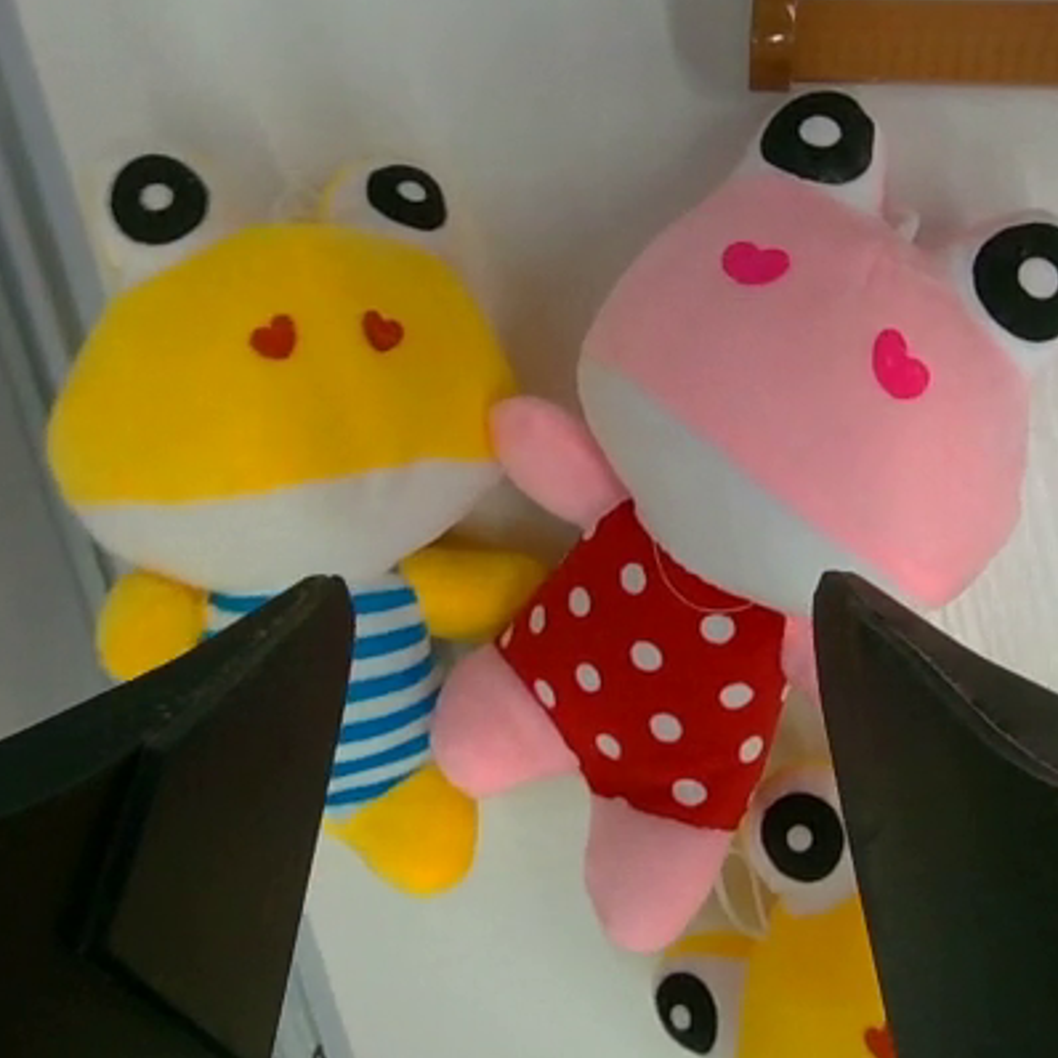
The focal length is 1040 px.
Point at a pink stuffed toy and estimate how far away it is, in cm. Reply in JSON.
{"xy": [809, 381], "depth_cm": 22.1}
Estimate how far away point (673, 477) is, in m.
0.237
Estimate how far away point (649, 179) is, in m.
0.300
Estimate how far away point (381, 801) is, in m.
0.293
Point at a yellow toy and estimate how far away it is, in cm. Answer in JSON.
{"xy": [272, 413], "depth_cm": 24.2}
